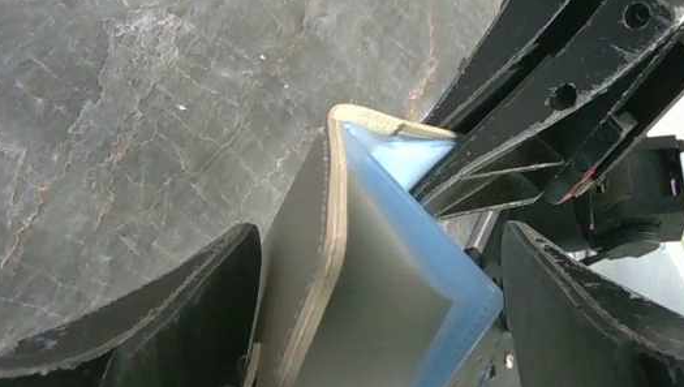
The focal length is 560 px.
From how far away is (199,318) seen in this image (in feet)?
0.334

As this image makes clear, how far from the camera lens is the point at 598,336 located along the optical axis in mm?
78

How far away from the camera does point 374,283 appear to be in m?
0.118

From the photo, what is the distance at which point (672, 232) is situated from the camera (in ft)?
1.349

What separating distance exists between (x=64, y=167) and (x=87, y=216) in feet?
0.083

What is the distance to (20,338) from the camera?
9.64 inches

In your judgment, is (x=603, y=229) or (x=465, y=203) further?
(x=603, y=229)

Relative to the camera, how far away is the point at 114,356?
0.072 metres

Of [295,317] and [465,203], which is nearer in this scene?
[295,317]

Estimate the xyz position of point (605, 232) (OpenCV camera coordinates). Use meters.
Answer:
(0.207, 0.031, 0.429)

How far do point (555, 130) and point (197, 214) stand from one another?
192mm

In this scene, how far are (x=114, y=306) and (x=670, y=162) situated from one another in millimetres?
426

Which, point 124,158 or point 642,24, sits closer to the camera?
point 642,24

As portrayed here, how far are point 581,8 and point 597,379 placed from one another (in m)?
0.139

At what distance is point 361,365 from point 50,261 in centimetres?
19.2

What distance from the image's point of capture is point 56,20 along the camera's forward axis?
0.284m

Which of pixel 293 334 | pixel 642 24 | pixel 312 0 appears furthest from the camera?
pixel 312 0

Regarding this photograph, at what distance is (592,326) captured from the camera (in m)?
0.081

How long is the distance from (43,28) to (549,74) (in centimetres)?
23.8

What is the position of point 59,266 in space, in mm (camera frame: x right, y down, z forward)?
(-124, 32, 261)

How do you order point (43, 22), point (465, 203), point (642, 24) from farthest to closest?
1. point (43, 22)
2. point (465, 203)
3. point (642, 24)

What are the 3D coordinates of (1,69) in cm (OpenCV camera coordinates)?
(-15.3, -5.6, 26.3)

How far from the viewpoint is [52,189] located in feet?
0.872
